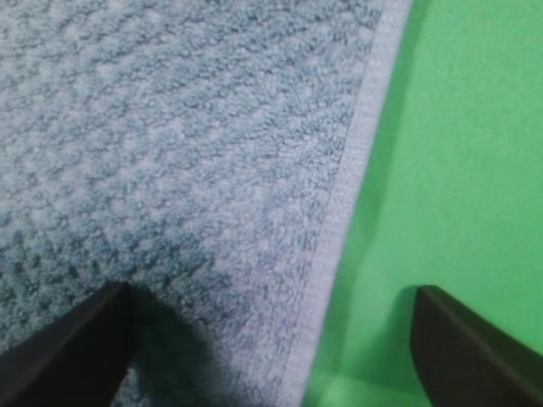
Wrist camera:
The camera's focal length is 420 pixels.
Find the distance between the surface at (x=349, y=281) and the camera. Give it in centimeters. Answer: 13.1
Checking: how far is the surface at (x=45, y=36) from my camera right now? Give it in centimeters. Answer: 13.2
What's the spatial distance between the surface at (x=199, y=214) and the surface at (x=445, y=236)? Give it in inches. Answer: 2.9
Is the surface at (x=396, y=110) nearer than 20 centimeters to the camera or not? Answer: yes
